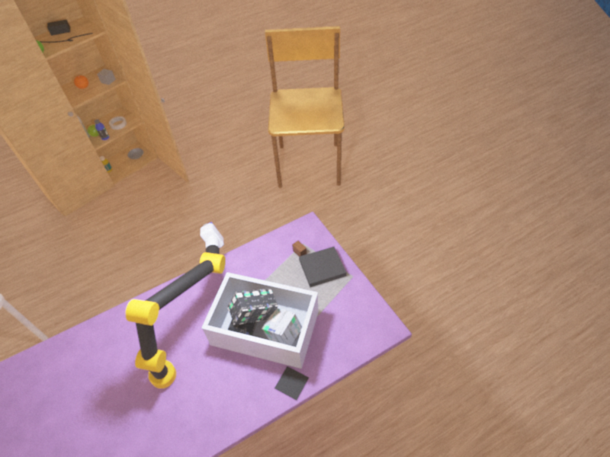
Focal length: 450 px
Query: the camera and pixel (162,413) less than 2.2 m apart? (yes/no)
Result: Yes
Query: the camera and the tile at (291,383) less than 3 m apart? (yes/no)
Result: Yes
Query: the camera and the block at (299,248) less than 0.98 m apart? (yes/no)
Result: No
